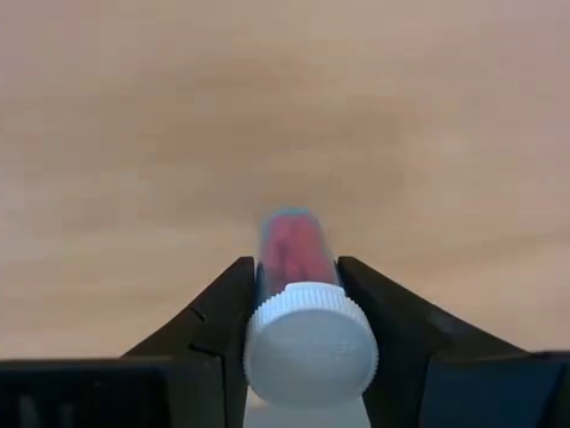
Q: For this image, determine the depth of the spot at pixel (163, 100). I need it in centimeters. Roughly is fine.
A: 12
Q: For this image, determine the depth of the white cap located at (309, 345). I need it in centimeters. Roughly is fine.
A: 7
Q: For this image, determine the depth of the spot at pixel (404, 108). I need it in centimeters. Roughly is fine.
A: 13
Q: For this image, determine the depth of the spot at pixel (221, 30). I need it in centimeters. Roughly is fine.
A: 11
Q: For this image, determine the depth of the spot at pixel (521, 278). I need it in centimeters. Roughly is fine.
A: 16
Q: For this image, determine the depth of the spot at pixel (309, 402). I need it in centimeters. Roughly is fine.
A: 8
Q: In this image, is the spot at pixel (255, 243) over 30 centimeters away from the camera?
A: No
